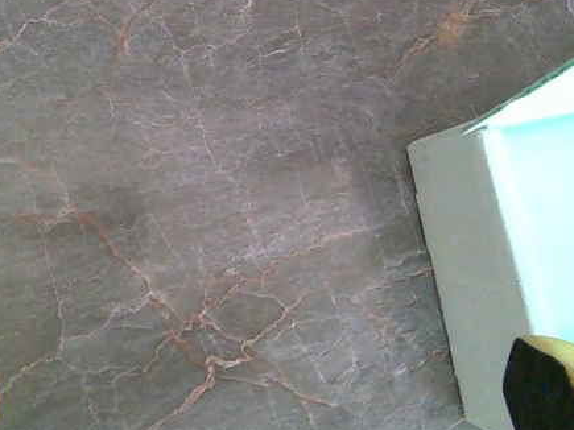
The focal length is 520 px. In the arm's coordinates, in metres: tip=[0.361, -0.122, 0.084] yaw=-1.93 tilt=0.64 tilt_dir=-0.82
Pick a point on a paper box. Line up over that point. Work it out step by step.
Paper box: at (544, 194)
Where the gripper would land: (176, 310)
Gap right in the picture ≈ 0.144 m
Gap up in the picture ≈ 0.037 m
Picture right, in the arm's axes = (cos(yaw), sin(yaw)) = (cos(-1.93), sin(-1.93)) = (-0.352, -0.936)
Picture up, in the arm's axes = (-sin(yaw), cos(yaw)) = (0.936, -0.352)
Move = gap right × picture right + gap up × picture up = 0.144 × (-0.352, -0.936) + 0.037 × (0.936, -0.352) = (-0.016, -0.148) m
Goal = tip + move = (0.361, -0.122) + (-0.016, -0.148) = (0.345, -0.270) m
Length of the move = √((-0.016)² + (-0.148)²) = 0.149 m
Lined up before the move (within 0.02 m)? 0.149 ≥ 0.02, so no
